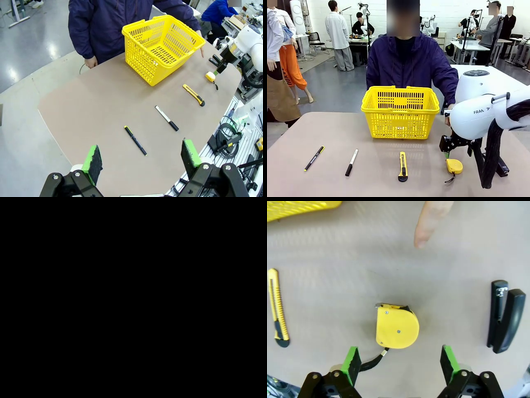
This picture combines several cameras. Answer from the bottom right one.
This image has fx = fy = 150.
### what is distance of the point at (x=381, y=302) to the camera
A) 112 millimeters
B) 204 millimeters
B

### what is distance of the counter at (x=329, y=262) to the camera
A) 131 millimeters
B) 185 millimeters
B

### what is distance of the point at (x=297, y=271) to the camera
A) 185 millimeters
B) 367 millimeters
A

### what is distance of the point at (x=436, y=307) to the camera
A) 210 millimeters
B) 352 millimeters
A

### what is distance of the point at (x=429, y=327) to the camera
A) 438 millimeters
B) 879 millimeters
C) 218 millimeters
C

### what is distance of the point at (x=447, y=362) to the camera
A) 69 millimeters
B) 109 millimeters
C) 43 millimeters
B

